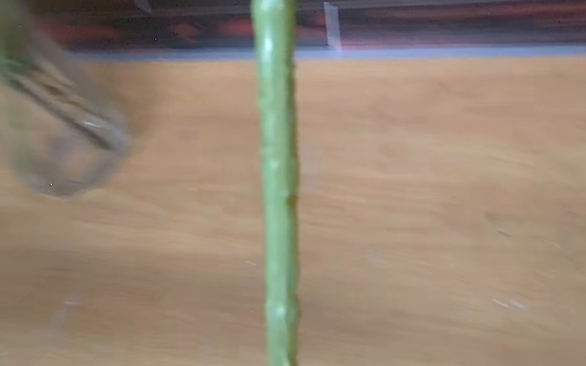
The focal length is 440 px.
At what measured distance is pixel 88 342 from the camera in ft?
1.100

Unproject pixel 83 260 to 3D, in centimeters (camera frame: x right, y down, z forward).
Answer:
(-18.2, 6.2, 37.6)

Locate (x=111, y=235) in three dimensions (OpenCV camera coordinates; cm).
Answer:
(-16.3, 4.2, 38.7)

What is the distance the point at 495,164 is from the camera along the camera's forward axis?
37.8 cm

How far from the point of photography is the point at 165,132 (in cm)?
45.1

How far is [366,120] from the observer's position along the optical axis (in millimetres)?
425

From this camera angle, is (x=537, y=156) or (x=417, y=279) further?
(x=537, y=156)

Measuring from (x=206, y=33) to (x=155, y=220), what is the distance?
0.238 m

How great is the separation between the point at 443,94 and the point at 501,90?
0.171 feet

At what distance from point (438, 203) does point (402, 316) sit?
9.4cm

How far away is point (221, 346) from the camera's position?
322mm

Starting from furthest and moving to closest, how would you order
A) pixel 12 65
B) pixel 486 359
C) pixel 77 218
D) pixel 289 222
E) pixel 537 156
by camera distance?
1. pixel 77 218
2. pixel 537 156
3. pixel 12 65
4. pixel 486 359
5. pixel 289 222

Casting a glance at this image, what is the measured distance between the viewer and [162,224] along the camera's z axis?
1.268ft

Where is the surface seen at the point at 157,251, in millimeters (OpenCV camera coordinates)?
(-116, 53, 372)

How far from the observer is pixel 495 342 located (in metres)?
0.302

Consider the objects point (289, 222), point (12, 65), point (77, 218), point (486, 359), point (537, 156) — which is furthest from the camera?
point (77, 218)

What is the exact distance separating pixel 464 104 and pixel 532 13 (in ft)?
0.399

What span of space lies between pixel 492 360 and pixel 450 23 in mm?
317

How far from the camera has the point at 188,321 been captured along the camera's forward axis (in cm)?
33.5

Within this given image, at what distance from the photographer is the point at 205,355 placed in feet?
1.047

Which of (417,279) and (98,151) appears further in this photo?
(98,151)

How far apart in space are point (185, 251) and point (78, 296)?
0.093 m

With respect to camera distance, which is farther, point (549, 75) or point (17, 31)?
point (549, 75)
